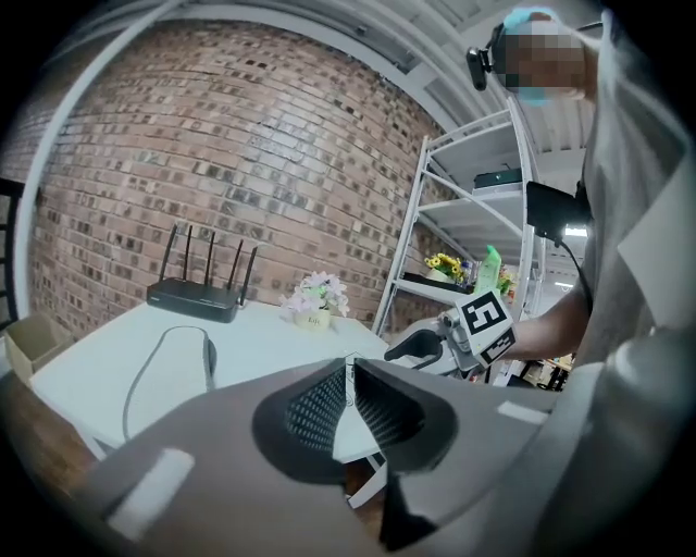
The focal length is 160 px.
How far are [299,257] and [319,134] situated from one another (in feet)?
1.934

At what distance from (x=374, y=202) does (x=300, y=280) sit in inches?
20.93

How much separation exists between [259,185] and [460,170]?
119.3cm

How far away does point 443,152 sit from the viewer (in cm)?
77.5

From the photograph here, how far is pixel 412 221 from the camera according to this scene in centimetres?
83.4

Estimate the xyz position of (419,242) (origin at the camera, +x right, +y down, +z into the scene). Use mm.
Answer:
(454, -215, 960)

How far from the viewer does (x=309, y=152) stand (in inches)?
24.40

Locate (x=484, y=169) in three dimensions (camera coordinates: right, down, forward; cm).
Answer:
(86.5, -67.2, 73.3)

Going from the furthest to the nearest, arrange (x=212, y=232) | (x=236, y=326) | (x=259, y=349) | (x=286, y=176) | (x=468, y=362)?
(x=286, y=176) > (x=212, y=232) > (x=236, y=326) > (x=259, y=349) > (x=468, y=362)

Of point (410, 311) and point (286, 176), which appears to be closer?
point (286, 176)

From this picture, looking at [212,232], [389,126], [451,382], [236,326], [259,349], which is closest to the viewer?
[451,382]

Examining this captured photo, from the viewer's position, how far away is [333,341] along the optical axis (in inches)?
19.96

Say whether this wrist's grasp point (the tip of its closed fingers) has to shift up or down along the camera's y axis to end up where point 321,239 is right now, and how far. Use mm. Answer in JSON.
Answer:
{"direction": "up", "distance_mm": 215}

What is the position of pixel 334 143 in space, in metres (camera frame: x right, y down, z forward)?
(-0.056, -0.637, 0.655)

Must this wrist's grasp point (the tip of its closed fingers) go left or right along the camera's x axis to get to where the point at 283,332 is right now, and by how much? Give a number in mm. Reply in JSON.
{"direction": "left", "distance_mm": 195}

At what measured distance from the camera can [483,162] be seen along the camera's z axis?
69.2cm

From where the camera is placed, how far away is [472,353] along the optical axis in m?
0.162

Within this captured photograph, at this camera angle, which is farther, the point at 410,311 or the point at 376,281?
the point at 410,311

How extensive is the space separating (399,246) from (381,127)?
708mm

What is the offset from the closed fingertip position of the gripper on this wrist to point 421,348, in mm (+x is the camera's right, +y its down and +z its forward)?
(127, 77, 156)

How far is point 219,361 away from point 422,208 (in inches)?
40.28

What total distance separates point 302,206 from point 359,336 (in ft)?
1.907

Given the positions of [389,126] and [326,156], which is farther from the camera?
[389,126]

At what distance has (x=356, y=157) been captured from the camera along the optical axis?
0.713 m

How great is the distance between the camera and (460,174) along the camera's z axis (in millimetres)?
883

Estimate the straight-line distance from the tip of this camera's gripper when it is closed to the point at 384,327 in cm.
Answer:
89.4

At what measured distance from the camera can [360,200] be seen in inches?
29.87
